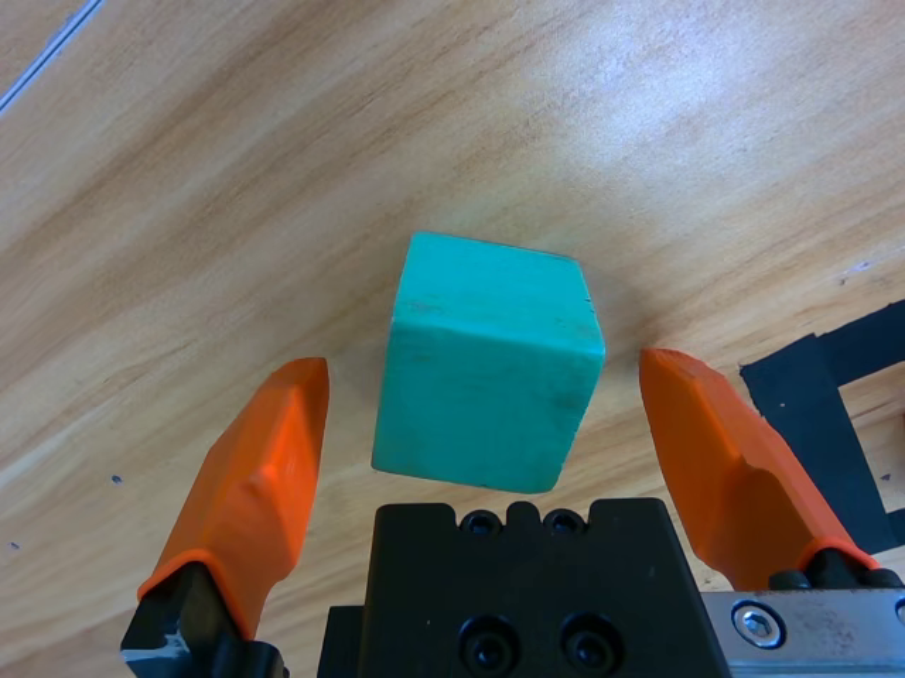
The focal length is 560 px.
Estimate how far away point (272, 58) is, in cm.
11.3
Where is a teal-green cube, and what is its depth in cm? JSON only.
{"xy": [495, 352], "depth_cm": 10.2}
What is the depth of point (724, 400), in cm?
11.0
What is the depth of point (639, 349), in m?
0.149
